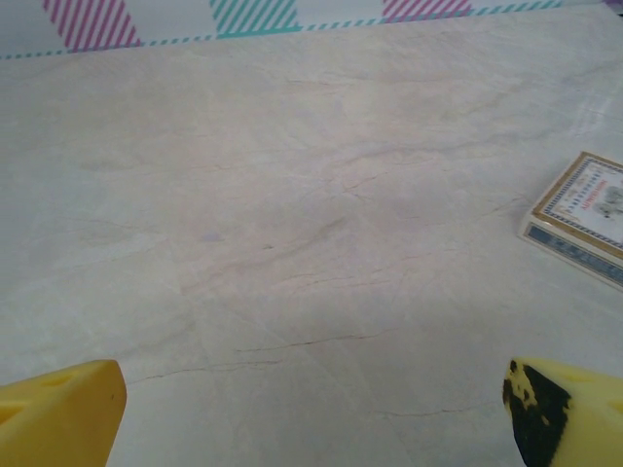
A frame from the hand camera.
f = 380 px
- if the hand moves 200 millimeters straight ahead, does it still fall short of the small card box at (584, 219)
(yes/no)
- No
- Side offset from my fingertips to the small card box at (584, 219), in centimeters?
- Right: 12.8 centimeters
